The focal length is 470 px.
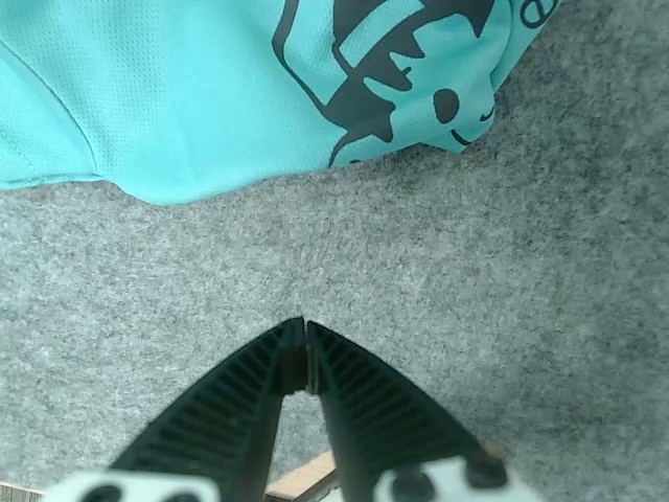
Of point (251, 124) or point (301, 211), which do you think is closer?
point (251, 124)

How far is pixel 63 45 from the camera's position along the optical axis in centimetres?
14.8

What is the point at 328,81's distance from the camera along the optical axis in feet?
0.484

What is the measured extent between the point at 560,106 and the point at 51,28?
0.175 metres

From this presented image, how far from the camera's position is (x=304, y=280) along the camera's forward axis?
20.2 cm

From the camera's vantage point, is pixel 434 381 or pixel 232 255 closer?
pixel 232 255

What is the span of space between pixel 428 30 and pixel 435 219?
0.071 m

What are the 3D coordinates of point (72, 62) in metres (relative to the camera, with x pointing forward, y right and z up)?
(0.151, -0.083, 0.061)

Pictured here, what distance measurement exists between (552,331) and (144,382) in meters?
0.187

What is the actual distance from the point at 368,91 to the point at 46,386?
19.8cm

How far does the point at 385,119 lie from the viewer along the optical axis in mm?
141

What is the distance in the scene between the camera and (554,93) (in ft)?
0.577

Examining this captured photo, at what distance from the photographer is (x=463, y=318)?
207 mm

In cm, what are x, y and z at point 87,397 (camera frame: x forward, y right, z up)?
(22.4, -11.6, -6.9)

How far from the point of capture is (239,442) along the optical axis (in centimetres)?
8.7

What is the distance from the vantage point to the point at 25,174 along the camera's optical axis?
0.590 ft

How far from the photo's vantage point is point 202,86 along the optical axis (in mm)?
148

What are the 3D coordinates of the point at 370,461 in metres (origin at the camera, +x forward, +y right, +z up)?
(0.083, 0.007, -0.037)

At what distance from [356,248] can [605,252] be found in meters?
0.104

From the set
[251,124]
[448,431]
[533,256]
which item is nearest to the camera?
[448,431]

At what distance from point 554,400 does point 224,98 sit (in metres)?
0.197

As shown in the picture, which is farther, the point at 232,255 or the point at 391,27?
the point at 232,255

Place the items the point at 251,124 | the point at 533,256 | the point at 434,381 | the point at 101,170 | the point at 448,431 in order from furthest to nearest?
1. the point at 434,381
2. the point at 533,256
3. the point at 101,170
4. the point at 251,124
5. the point at 448,431
